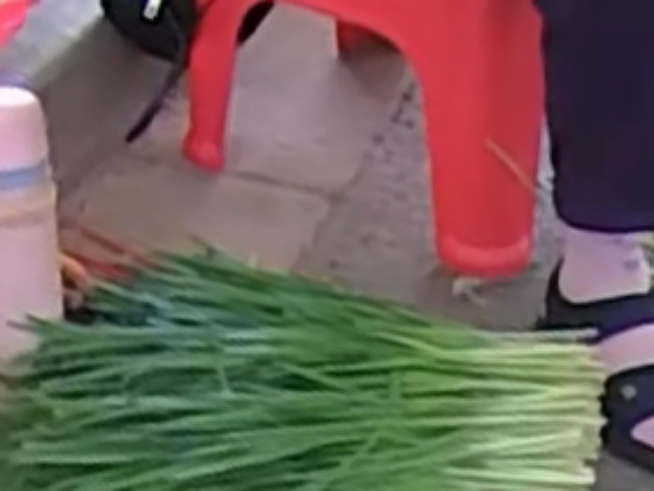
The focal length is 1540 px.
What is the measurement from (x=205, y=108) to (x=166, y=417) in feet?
1.92

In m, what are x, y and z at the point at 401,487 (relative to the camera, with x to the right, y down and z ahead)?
(0.052, 0.168, 1.058)

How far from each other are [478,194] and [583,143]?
0.752ft

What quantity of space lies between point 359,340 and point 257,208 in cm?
41.5

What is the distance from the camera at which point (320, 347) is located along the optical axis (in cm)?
116.8

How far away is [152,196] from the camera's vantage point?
1.59 metres

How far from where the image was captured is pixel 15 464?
3.797 feet

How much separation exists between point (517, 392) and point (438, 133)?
432 mm

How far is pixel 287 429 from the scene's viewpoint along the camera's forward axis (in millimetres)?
1091

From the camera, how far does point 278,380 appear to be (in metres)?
1.14

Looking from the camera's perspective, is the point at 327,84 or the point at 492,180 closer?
the point at 492,180

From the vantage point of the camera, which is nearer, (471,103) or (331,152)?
(471,103)

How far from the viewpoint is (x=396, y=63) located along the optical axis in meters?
1.72

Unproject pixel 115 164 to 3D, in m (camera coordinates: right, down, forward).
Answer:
(-0.217, -0.083, 1.602)

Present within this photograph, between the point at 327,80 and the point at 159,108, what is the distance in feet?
0.78

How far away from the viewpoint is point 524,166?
1.36 meters

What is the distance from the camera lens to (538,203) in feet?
4.81

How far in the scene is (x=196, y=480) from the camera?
3.533 feet

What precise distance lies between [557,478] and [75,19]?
2.640 ft

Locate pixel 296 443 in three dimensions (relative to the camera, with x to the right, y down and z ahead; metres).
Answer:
(-0.021, 0.140, 1.086)
